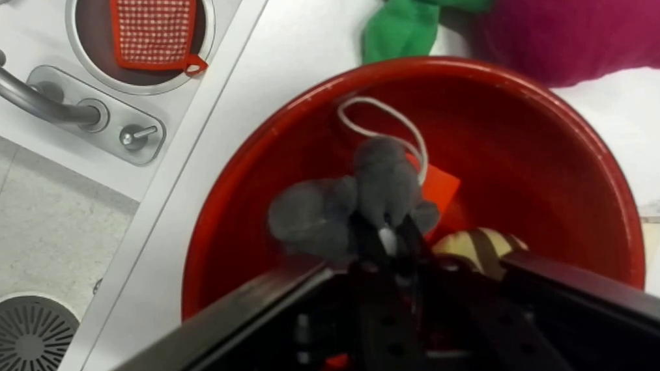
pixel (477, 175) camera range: 20 centimeters
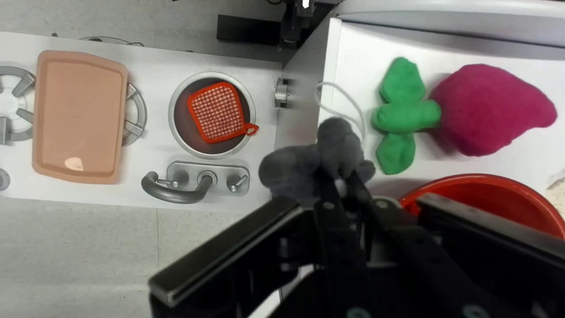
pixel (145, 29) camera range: 101 centimeters
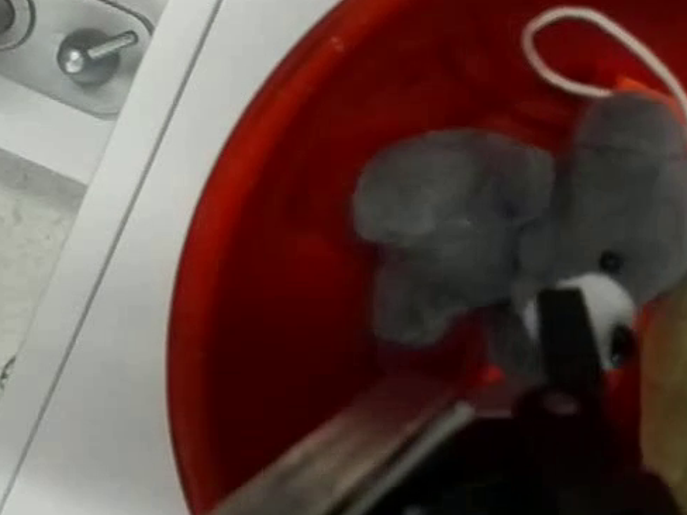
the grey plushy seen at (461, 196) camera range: 17 centimeters
